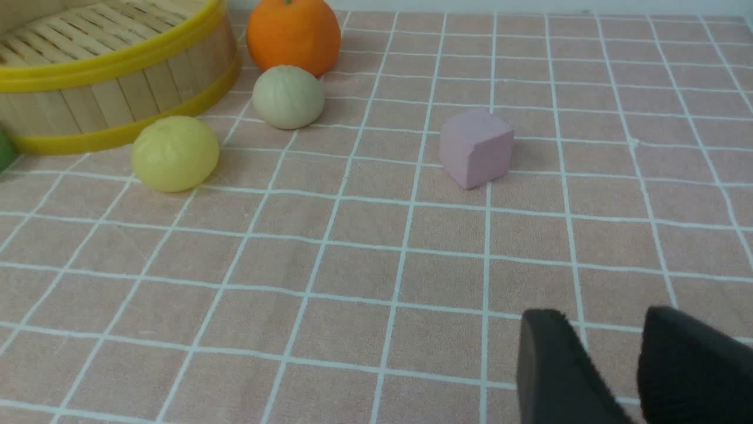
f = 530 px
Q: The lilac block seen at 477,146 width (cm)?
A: Roughly 5.1 cm.
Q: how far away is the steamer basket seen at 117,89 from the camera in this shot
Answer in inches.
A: Roughly 14.8 in.
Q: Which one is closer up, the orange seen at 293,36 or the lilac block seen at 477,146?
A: The lilac block.
